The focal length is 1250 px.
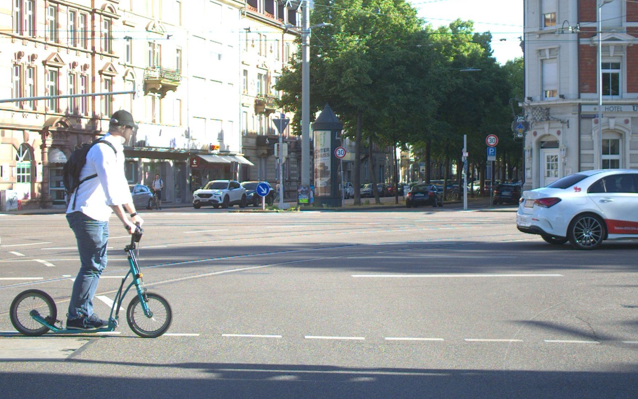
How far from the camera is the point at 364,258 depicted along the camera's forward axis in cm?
1990

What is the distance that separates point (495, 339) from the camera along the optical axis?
36.6 feet

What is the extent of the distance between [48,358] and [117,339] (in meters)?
1.25

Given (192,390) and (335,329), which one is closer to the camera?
(192,390)

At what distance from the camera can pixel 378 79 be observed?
6675cm

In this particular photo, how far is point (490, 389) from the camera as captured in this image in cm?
864

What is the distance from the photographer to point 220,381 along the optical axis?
8715 mm

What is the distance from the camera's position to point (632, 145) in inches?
2282

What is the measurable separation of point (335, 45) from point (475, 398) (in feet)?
197

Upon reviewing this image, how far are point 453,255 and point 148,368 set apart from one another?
487 inches

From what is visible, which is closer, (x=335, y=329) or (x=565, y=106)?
(x=335, y=329)

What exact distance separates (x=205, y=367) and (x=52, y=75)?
60.1 m

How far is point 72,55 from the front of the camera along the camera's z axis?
227ft

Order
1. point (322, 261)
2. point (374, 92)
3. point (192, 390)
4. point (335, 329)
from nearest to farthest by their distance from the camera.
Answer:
point (192, 390) < point (335, 329) < point (322, 261) < point (374, 92)

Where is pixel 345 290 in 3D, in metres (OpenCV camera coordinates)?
(0.32, 1.09, 15.15)

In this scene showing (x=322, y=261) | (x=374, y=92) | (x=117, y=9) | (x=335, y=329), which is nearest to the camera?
(x=335, y=329)

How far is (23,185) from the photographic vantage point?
64.0m

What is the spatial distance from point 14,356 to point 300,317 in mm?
3574

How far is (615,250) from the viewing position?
22347 mm

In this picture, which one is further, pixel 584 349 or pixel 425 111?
pixel 425 111

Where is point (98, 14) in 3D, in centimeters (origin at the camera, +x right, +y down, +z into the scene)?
(-1290, -1079, 7269)

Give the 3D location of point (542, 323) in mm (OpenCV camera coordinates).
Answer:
(2188, 1208, 12235)

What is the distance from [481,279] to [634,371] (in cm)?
728
